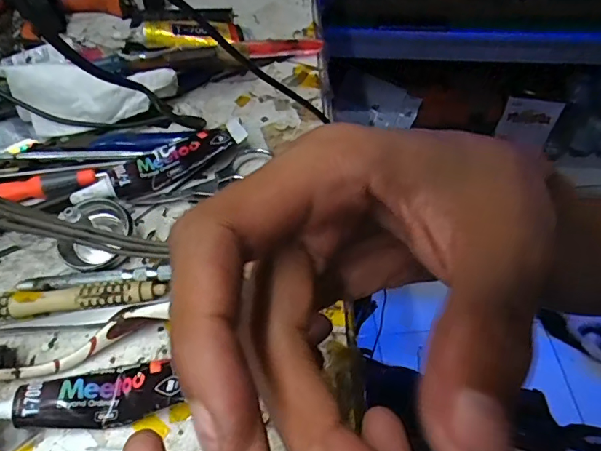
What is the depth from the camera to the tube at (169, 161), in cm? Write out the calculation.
Edges: (71, 203), (245, 130)
Actual size across the line of sight ~ 11.6 cm
Size in the image = sqrt((245 - 71)**2 + (203 - 130)**2) = 189 px
Focal length ~ 470 px
Depth = focal length * actual size / size in the image = 470 * 11.6 / 189 = 28.8 cm
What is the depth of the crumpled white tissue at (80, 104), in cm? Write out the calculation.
Edges: (9, 91), (176, 91)
Actual size across the line of sight ~ 11.0 cm
Size in the image = 176 - 9 = 167 px
Depth = focal length * actual size / size in the image = 470 * 11.0 / 167 = 31.0 cm
